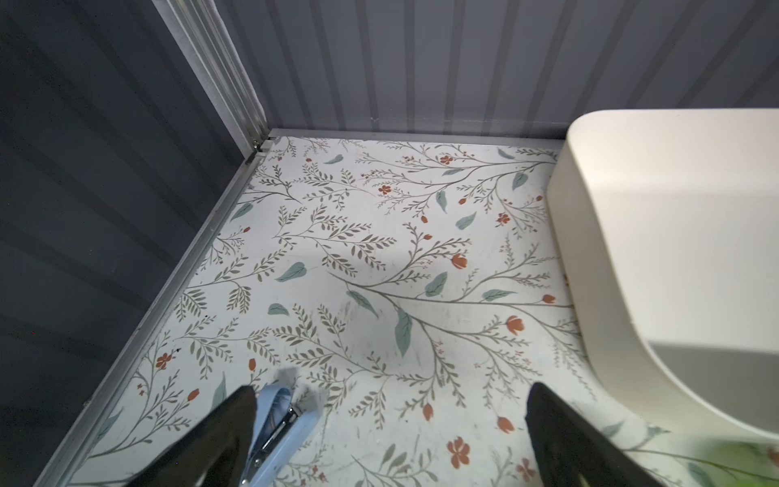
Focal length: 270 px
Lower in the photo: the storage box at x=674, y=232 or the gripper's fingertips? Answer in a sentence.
In the photo, the gripper's fingertips appear lower than the storage box at x=674, y=232.

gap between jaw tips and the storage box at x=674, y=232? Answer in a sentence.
The gap between the jaw tips and the storage box is about 33.8 cm.

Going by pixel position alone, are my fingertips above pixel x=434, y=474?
Yes.

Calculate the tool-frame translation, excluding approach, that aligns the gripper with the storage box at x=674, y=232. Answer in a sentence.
Aligning the claw with the storage box at x=674, y=232 in the tool frame takes 28.3 cm to the right and 2.5 cm down.

